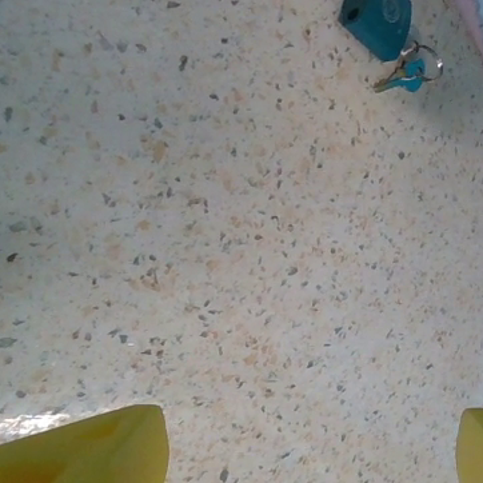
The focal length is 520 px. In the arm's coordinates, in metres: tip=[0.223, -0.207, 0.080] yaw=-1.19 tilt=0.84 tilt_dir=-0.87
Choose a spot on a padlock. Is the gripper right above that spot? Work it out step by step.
Padlock: pixel (376, 10)
Where the gripper would land: (127, 327)
Error right in the picture ≈ 0.086 m
Error up in the picture ≈ 0.089 m
Picture right, in the arm's axes = (cos(yaw), sin(yaw)) = (cos(-1.19), sin(-1.19)) = (0.372, -0.928)
Picture up, in the arm's axes = (-sin(yaw), cos(yaw)) = (0.928, 0.372)
Move = error right * picture right + error up * picture up = 0.086 * (0.372, -0.928) + 0.089 * (0.928, 0.372) = (0.115, -0.047) m
Target = tip + move = (0.223, -0.207) + (0.115, -0.047) = (0.338, -0.254) m
Length of the move = sqrt(0.115^2 + (-0.047)^2) = 0.124 m
Lined up (within 0.02 m)? 0.124 >= 0.02, so no
